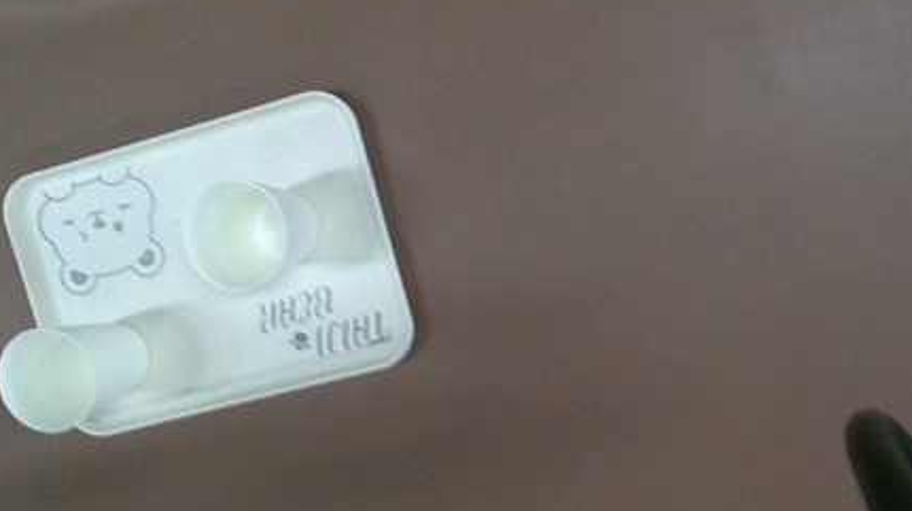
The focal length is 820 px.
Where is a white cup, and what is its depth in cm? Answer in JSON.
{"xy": [64, 374], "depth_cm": 57.7}
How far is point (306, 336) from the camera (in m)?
0.65
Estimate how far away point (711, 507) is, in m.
0.64
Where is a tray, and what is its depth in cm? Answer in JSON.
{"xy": [96, 221], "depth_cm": 65.6}
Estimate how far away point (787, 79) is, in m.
0.60
